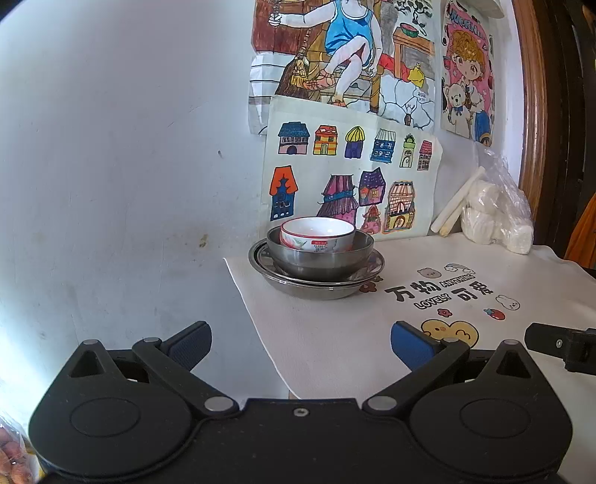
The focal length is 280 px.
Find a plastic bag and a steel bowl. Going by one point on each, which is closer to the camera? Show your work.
Plastic bag: pixel (495, 212), depth ≈ 51.4 cm
Steel bowl: pixel (309, 266), depth ≈ 29.1 cm
Compare the depths: 29.1 < 51.4
Closer to the camera: steel bowl
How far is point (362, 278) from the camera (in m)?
0.298
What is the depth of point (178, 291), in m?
0.388
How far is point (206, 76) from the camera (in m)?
0.292
